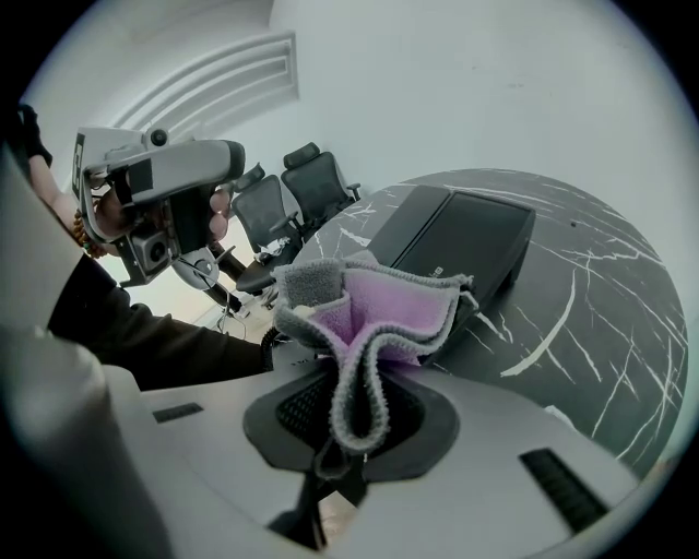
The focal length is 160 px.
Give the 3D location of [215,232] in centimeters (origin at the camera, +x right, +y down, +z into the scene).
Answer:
(-11.6, -4.0, 11.2)

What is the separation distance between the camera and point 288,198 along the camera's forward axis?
4.559 ft

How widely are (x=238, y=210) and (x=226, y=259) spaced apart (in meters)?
0.45

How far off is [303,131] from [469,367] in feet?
6.12

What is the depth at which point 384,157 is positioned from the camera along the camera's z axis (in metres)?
0.83

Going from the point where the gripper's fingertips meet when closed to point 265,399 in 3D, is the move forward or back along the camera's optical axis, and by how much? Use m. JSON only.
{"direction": "back", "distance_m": 0.053}

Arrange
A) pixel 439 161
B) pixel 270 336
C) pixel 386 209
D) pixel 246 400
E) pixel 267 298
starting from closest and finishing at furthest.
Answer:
1. pixel 246 400
2. pixel 270 336
3. pixel 386 209
4. pixel 439 161
5. pixel 267 298

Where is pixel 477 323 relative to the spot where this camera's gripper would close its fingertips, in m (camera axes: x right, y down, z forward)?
(0.128, -0.009, 0.028)

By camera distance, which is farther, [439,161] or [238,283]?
[238,283]

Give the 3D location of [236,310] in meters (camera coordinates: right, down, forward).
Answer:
(-1.203, 0.328, 1.471)

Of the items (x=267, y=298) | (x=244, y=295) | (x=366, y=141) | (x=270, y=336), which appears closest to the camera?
(x=270, y=336)

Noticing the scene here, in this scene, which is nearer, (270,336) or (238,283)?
(270,336)

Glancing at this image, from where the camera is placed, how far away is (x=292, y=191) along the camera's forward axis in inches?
51.90

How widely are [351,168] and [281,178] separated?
0.64m

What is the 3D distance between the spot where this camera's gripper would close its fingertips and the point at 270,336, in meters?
0.15

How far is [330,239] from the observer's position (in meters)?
0.38

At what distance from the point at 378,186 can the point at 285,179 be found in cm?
84.5

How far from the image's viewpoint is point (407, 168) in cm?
75.5

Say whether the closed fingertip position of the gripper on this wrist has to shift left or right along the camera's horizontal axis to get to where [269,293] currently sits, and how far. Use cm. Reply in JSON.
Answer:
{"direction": "left", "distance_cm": 76.2}

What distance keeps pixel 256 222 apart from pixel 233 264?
0.40 m

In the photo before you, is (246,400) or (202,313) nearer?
(246,400)

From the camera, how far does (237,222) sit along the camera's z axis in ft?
4.97

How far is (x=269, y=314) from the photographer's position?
1.43m

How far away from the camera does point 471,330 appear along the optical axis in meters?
0.13

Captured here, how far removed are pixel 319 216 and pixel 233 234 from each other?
1.04 metres

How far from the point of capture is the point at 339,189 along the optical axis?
1355mm

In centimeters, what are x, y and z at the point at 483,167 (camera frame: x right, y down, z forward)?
(47.6, -40.8, 44.0)
